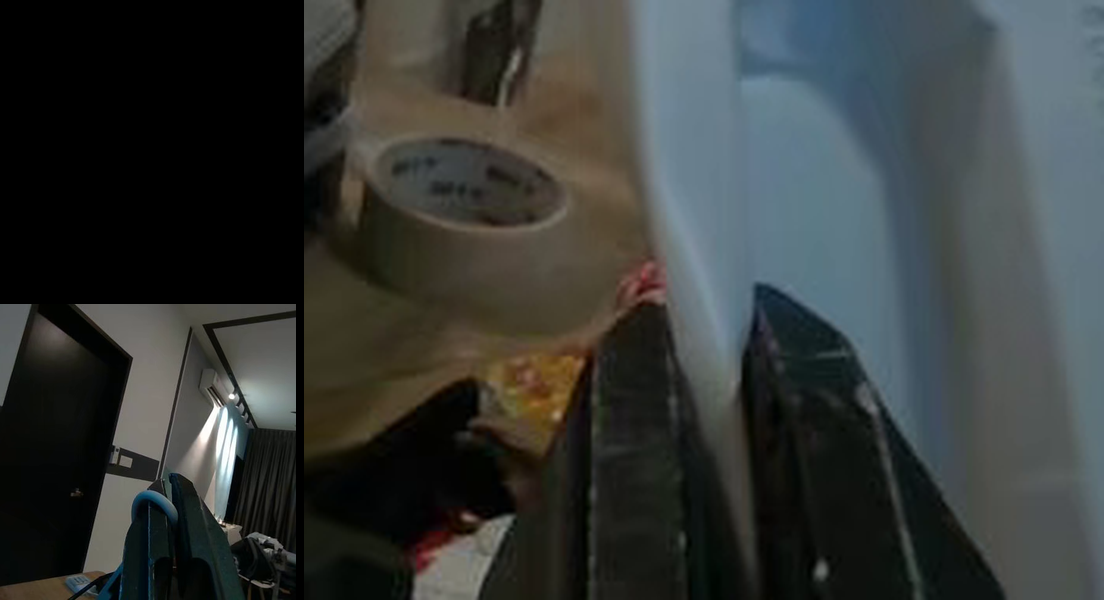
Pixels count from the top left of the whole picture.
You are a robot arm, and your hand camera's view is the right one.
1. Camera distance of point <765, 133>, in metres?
0.113 m
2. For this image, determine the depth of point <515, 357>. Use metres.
0.430 m
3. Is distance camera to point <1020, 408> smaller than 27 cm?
yes
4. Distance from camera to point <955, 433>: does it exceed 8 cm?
yes
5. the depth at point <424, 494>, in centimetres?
34.0 cm
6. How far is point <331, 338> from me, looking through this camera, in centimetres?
41.4 cm
